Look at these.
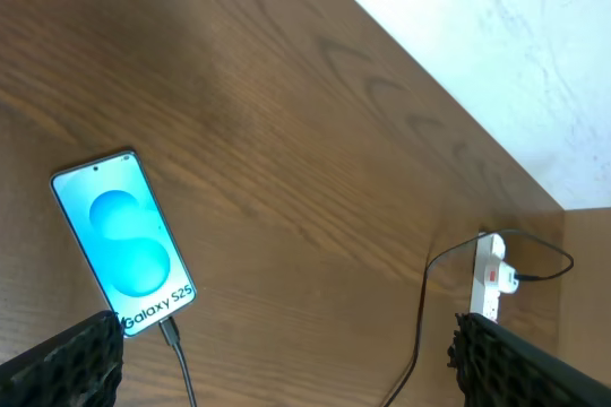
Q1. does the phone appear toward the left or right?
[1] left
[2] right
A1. 1

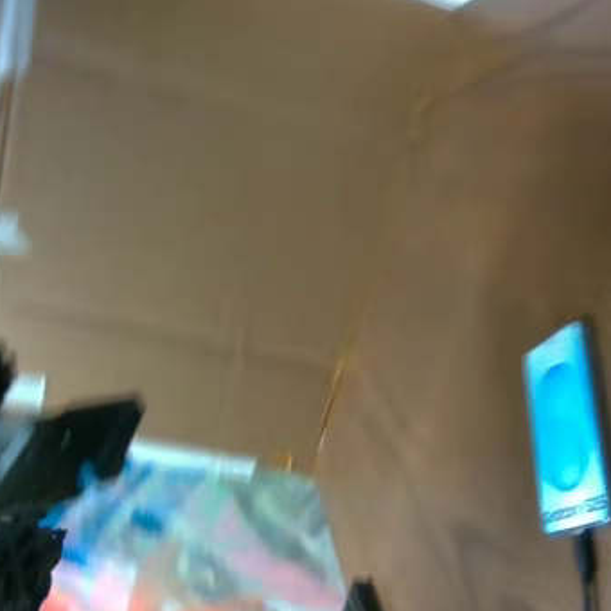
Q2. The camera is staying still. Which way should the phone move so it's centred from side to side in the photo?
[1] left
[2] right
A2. 1

